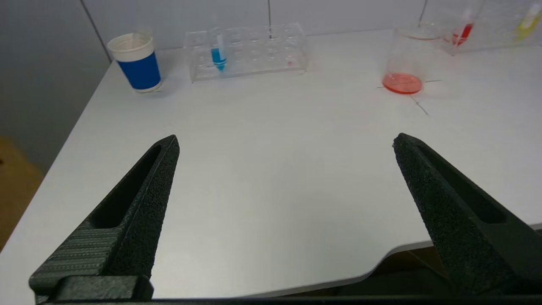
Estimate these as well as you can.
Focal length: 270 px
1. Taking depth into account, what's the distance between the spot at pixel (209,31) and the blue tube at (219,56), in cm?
17.8 cm
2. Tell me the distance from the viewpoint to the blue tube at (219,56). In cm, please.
53.3 cm
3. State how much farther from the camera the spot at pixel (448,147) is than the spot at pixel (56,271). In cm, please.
32.4 cm
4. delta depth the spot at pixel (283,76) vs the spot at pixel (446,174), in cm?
45.2 cm
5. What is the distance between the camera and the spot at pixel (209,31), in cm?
66.7 cm
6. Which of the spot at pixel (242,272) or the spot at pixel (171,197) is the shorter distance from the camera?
the spot at pixel (242,272)
